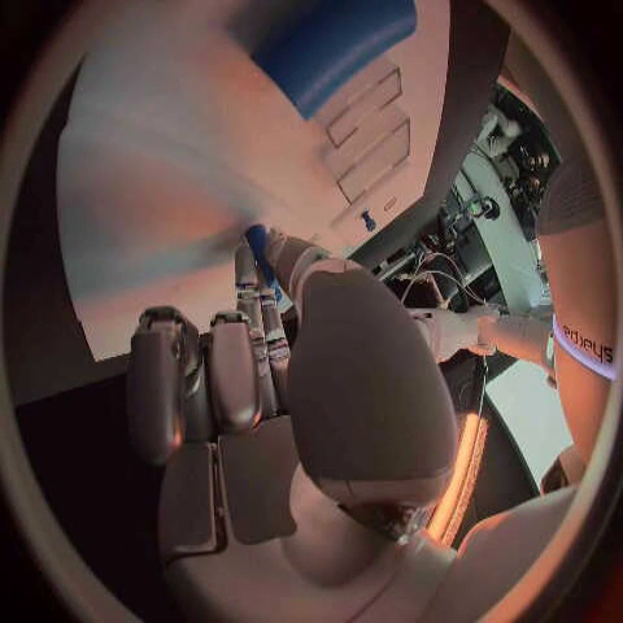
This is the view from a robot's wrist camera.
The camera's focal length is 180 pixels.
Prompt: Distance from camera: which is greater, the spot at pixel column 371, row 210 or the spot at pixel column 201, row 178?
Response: It's the spot at pixel column 371, row 210.

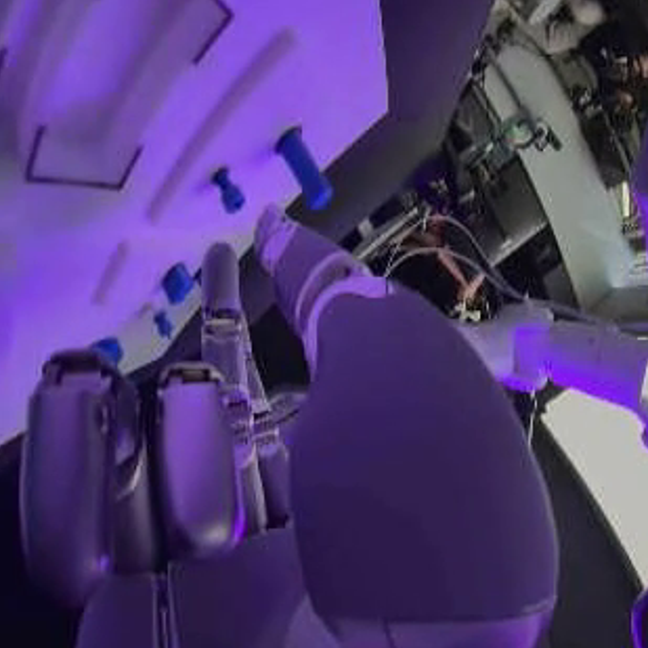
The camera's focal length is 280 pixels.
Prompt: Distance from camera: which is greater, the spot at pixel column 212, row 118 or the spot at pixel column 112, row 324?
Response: It's the spot at pixel column 112, row 324.

